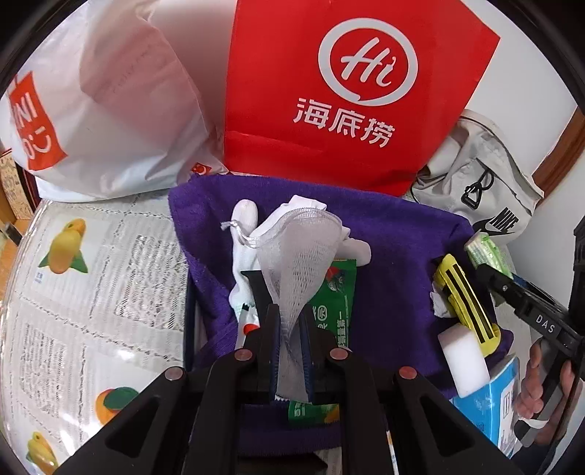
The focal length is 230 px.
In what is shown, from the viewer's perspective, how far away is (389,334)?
17.9cm

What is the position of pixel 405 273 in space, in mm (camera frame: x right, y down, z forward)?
(124, 21, 215)

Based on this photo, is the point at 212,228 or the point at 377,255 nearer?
the point at 212,228

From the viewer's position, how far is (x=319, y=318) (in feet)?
0.478

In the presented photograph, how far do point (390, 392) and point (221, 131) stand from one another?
10.18 inches

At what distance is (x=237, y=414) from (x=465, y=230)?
0.321 meters

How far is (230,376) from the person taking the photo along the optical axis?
6.5 cm

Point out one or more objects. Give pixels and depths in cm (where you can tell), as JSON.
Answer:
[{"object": "white mesh pouch", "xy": [298, 252]}, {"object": "white plastic bag", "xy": [109, 110]}, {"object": "purple towel", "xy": [395, 256], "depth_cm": 22.4}, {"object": "blue tissue pack", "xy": [493, 409]}, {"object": "white sponge", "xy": [464, 361], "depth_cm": 11.5}, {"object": "green snack packet", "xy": [334, 292], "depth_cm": 15.5}]

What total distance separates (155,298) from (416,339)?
0.771 feet

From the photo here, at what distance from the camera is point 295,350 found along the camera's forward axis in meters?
0.119

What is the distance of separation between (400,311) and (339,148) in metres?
0.170

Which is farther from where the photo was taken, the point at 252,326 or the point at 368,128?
the point at 368,128

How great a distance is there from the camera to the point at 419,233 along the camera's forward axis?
0.805ft

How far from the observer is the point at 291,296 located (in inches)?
5.12

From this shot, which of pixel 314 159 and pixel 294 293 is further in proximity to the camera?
pixel 314 159

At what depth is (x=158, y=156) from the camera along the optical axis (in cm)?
16.1

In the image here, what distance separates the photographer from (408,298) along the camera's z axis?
201 mm

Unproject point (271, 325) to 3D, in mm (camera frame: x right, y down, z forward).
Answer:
(-8, 32, 99)
